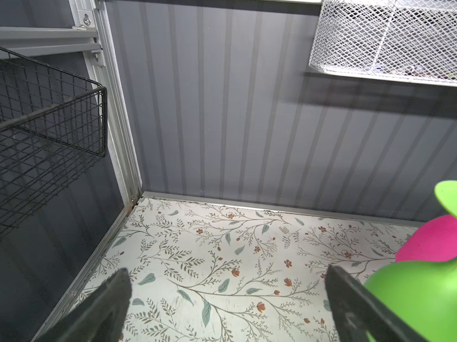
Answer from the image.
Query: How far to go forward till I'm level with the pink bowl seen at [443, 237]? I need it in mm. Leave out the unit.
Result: 106
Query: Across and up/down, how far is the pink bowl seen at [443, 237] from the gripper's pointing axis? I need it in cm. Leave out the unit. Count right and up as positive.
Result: [25.0, -8.6]
